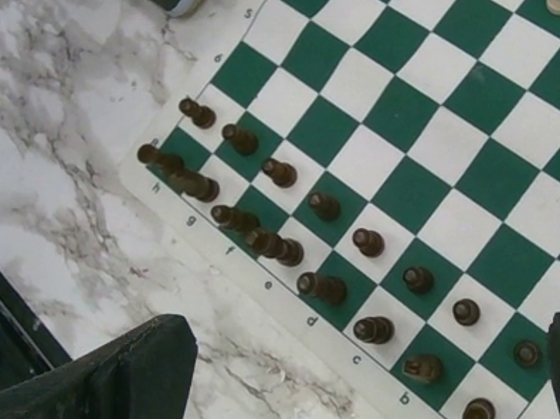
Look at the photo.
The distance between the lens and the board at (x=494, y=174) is 0.352 m.
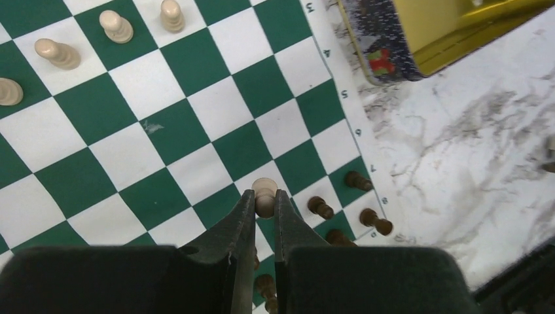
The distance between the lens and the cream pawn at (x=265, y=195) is 0.142 m.
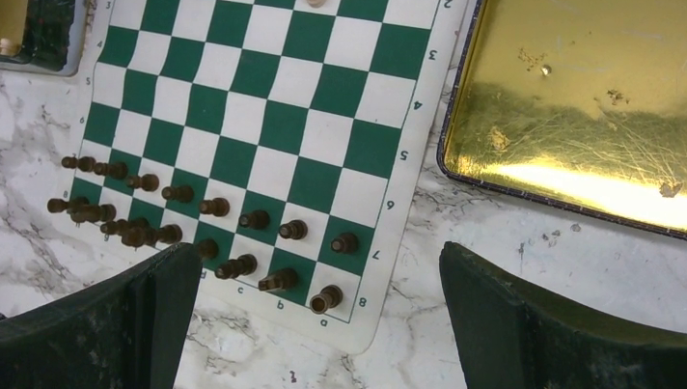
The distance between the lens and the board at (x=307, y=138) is 0.324 m.
